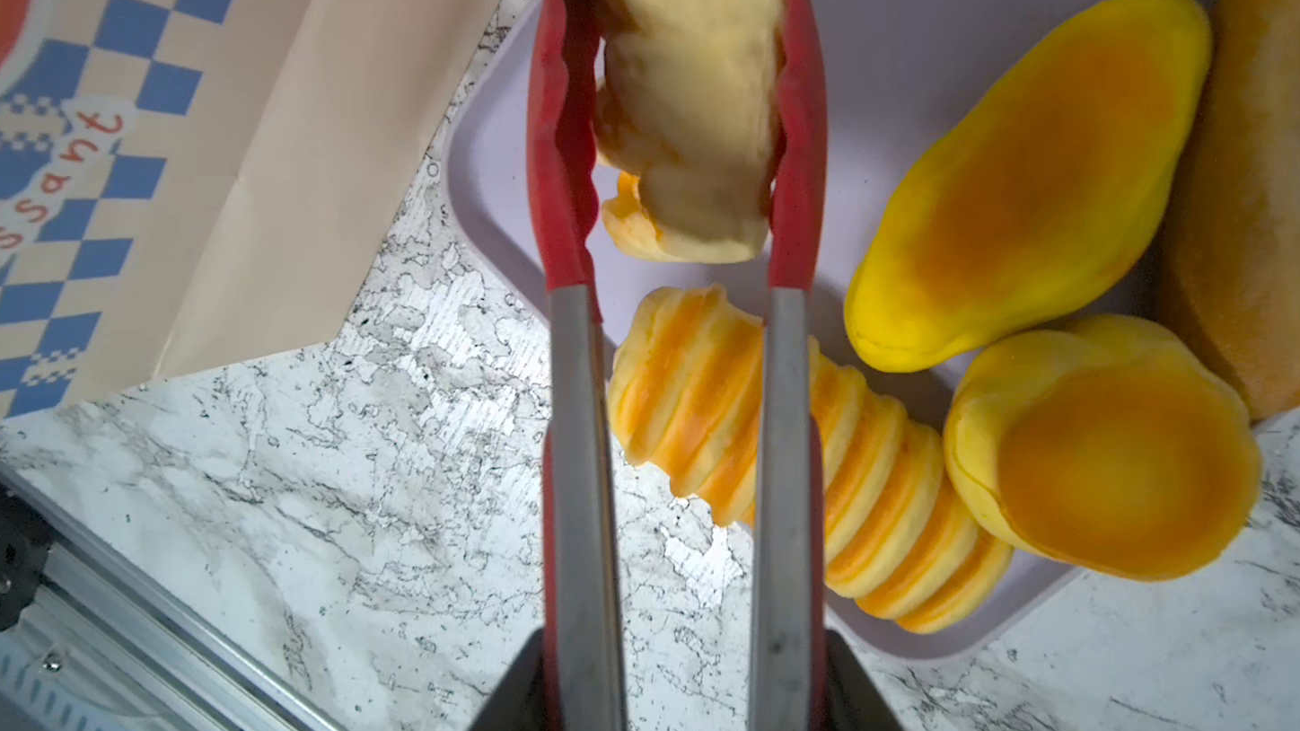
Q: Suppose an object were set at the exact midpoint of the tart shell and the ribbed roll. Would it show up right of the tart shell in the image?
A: no
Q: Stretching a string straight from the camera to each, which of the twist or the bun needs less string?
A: the twist
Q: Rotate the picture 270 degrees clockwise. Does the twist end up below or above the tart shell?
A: below
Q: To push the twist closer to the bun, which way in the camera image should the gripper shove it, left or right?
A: right
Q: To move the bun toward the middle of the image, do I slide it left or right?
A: left
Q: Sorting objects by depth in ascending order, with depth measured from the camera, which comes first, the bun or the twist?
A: the twist
